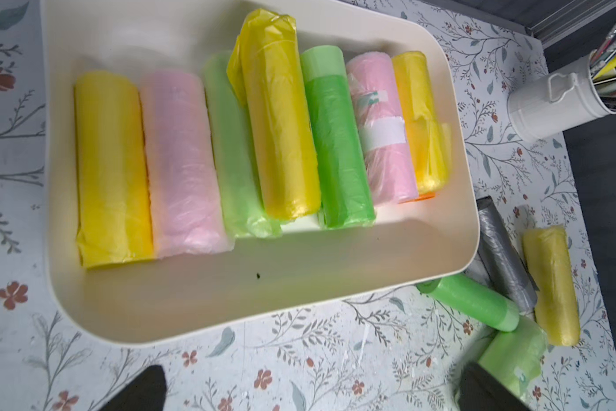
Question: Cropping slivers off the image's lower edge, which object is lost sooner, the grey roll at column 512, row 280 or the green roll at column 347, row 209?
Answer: the grey roll

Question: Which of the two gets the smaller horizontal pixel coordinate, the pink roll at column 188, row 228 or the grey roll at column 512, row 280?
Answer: the pink roll

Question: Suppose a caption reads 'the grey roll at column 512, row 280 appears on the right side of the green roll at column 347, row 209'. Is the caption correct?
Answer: yes

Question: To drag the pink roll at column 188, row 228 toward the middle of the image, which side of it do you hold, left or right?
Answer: right

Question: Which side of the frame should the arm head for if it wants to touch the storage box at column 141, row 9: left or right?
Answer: left

